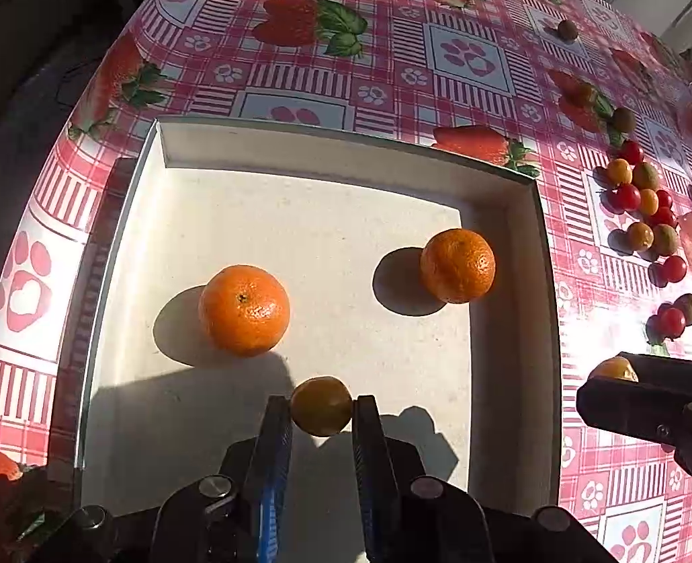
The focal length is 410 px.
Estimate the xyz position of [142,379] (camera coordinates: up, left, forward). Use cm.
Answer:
(-4.5, 9.5, 17.4)

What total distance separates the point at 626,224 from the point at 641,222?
2.0cm

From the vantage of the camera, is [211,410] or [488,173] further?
[488,173]

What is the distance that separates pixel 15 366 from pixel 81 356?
0.117 feet

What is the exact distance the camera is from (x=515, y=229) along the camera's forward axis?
234 millimetres

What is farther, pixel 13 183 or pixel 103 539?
pixel 13 183

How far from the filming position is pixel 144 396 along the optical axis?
172 mm

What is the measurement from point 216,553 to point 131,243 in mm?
157

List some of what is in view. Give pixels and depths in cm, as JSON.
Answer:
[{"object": "yellow tomato", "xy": [320, 405], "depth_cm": 11.9}, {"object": "tray", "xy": [514, 313], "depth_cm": 22.4}]

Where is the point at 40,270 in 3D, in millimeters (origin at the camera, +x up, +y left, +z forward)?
(7, 147, 161)

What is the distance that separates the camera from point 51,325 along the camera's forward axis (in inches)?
6.43

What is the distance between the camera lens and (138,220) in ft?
0.603

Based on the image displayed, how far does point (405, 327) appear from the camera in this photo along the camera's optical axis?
0.682ft

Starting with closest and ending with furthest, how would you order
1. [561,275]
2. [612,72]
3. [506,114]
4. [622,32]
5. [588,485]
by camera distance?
[588,485] → [561,275] → [506,114] → [612,72] → [622,32]

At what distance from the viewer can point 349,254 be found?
21.6 cm

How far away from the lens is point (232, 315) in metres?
0.160

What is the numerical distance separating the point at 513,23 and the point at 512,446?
0.390 m

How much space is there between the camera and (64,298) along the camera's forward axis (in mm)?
171
